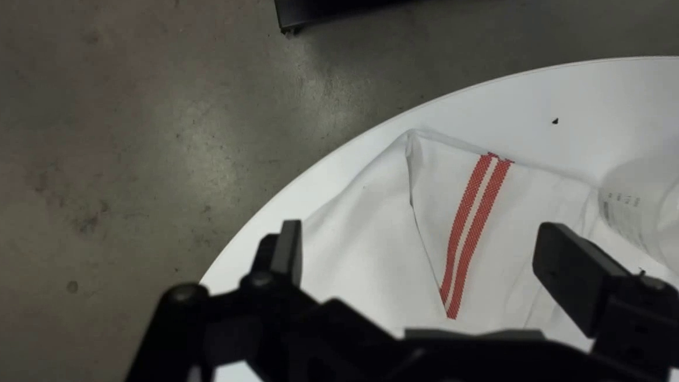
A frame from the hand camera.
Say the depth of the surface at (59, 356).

131.0 cm

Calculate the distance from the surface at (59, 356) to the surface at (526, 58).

158.3 cm

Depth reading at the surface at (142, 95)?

115.9 cm

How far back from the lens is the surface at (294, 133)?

114.9 cm

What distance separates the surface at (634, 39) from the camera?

102.7 cm

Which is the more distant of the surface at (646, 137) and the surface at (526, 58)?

the surface at (526, 58)

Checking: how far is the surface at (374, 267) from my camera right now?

37.7 cm

